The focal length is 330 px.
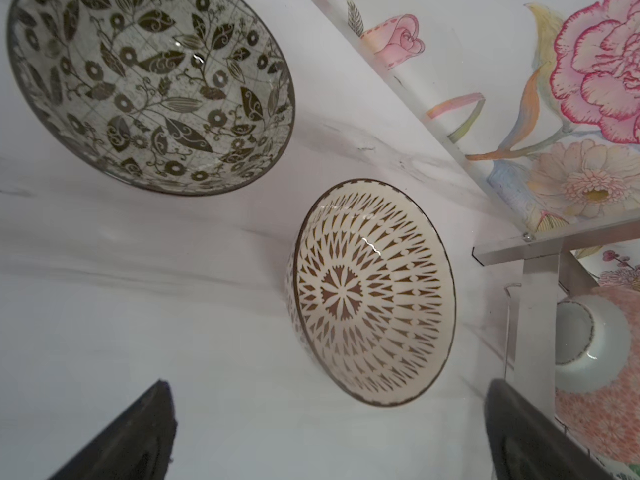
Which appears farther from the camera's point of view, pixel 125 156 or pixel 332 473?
pixel 332 473

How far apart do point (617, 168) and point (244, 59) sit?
394mm

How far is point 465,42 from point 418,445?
329 mm

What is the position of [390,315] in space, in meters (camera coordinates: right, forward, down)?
(0.047, 0.229, 0.047)

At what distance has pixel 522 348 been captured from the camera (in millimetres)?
258

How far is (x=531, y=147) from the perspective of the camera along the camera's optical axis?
0.360 metres

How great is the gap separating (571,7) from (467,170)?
17.4 centimetres

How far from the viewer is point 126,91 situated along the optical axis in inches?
7.07

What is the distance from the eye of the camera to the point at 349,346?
0.211 meters

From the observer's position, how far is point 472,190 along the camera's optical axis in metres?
0.356

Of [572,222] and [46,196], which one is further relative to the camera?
[572,222]

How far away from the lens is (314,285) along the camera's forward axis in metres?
0.213

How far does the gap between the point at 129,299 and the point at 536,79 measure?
0.376 meters

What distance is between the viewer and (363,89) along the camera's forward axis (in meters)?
0.300

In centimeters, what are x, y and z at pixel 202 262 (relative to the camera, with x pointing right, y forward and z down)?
(-6.6, 19.5, 1.1)

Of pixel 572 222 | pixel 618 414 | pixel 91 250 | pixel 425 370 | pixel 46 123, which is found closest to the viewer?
pixel 46 123

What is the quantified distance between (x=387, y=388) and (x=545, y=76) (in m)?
0.309

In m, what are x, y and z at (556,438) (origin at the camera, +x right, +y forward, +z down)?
(0.050, 0.073, 0.039)

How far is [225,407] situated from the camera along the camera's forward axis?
0.615ft

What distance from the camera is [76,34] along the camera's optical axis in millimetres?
154

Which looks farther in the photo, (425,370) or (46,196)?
(425,370)

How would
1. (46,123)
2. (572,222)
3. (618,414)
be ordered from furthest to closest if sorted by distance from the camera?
(572,222) > (618,414) > (46,123)

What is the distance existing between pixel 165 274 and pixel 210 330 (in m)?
0.037
